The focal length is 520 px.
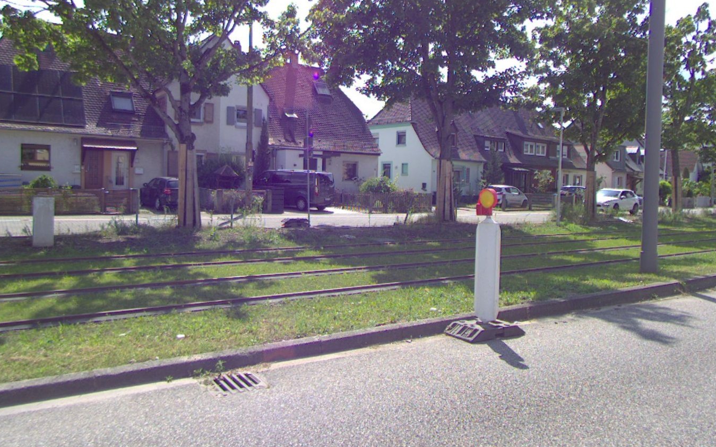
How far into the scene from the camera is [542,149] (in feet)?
167

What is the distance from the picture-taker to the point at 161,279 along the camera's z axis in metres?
7.71

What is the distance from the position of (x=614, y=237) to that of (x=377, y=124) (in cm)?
2782

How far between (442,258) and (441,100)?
35.4ft

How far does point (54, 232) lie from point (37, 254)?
232 cm

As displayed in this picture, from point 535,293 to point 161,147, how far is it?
78.3 ft

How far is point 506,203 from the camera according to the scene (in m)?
35.9

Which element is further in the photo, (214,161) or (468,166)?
(468,166)

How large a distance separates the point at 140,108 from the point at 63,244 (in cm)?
1858

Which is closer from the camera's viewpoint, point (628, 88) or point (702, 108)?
point (628, 88)

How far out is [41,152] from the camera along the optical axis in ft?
89.7

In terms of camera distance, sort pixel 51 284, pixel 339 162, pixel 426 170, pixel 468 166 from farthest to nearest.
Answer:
pixel 468 166 → pixel 426 170 → pixel 339 162 → pixel 51 284

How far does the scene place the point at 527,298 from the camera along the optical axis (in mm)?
6899

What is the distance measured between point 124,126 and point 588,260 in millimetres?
22655

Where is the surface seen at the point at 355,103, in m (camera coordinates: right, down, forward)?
(-0.25, -8.30, 37.24)

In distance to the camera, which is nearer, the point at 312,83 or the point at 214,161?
the point at 214,161

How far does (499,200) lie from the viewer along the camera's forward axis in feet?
115

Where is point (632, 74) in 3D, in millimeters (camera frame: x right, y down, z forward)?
(13037, -6912, 26166)

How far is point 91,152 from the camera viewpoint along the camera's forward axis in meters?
24.9

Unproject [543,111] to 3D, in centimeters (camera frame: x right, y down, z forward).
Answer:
(1004, -592, 2939)

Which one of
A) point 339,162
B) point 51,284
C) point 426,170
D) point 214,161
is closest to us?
point 51,284

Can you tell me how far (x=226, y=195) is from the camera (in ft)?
76.0

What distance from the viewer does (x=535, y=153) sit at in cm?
4961
